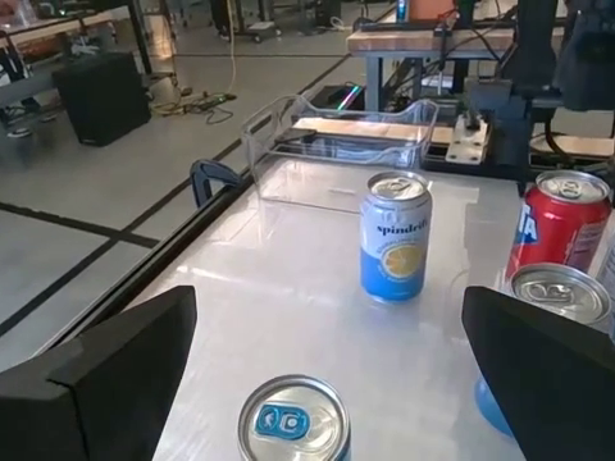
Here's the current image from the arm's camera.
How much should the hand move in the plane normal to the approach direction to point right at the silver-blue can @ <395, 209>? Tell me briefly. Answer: Move the gripper 75 mm right and 50 mm down.
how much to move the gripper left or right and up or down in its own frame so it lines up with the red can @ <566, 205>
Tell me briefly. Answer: Move the gripper 208 mm right and 37 mm down.
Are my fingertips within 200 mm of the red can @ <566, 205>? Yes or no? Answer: no
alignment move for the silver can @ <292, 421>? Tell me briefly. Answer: You'd go 13 mm left and 94 mm down.
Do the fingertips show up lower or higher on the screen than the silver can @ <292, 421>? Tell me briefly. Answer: In the photo, the fingertips appear higher than the silver can @ <292, 421>.
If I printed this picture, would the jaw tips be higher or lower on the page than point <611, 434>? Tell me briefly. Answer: The jaw tips are higher in the picture.
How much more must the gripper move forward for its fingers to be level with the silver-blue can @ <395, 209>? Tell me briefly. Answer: Approx. 258 mm.
